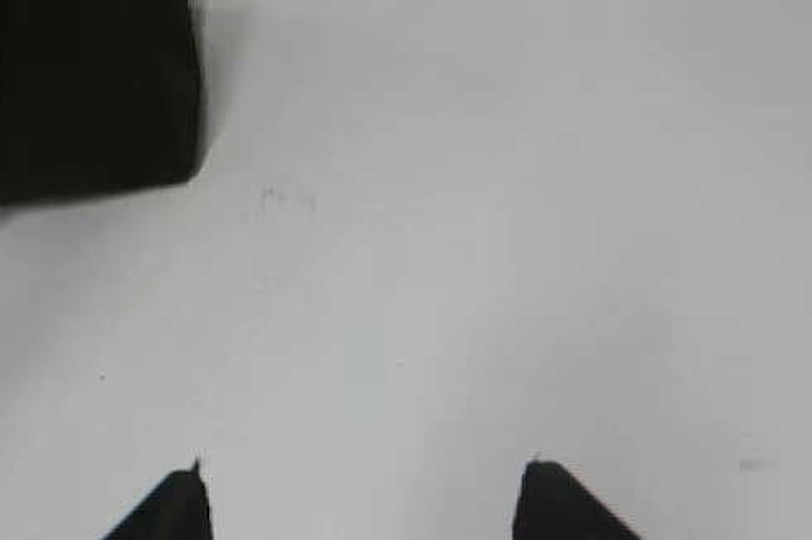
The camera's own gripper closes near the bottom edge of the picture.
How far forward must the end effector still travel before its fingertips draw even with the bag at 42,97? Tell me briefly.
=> Close to 346 mm.
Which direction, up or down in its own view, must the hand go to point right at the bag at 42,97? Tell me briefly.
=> Looks like up.
